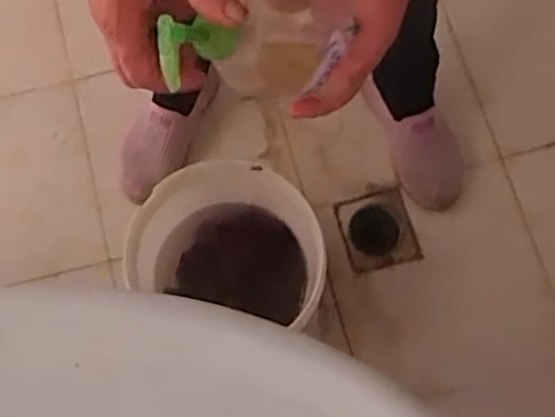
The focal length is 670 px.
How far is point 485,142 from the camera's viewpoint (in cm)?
102.3

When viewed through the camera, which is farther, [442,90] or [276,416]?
[442,90]

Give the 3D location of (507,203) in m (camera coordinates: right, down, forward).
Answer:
(0.343, -0.007, 1.007)

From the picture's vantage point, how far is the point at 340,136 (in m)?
1.043

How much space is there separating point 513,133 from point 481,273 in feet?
0.798

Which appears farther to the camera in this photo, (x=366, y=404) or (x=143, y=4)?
(x=143, y=4)

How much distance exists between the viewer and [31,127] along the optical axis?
1.047m

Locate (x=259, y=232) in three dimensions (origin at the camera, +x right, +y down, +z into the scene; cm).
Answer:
(-2.3, 3.2, 87.8)

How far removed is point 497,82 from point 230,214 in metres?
0.533

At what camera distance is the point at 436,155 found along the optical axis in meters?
0.958

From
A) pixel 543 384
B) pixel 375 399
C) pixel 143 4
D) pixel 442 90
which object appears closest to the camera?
pixel 375 399

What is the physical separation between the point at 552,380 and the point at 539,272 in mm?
155

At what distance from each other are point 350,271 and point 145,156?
344mm

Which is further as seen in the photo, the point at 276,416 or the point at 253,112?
the point at 253,112

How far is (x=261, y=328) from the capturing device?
168 mm

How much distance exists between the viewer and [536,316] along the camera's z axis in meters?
0.980

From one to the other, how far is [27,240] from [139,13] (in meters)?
0.663

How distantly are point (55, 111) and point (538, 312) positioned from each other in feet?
2.604

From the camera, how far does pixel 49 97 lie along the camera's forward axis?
3.491 feet

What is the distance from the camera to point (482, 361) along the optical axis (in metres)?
0.964

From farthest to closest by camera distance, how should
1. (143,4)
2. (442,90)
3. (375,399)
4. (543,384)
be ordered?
(442,90)
(543,384)
(143,4)
(375,399)

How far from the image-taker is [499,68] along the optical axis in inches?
44.44

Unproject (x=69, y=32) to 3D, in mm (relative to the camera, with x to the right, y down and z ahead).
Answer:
(-336, -284, 1094)
